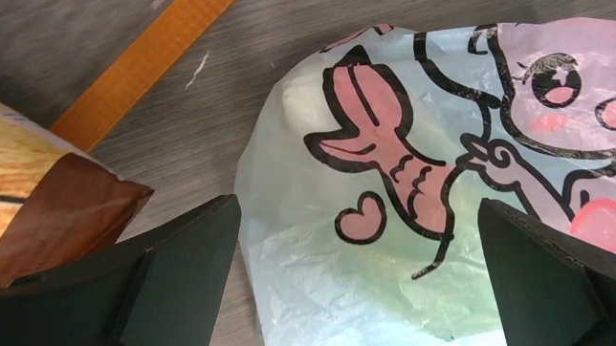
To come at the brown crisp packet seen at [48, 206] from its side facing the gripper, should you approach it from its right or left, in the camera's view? Right.
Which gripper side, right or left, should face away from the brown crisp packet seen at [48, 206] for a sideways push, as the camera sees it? Right.
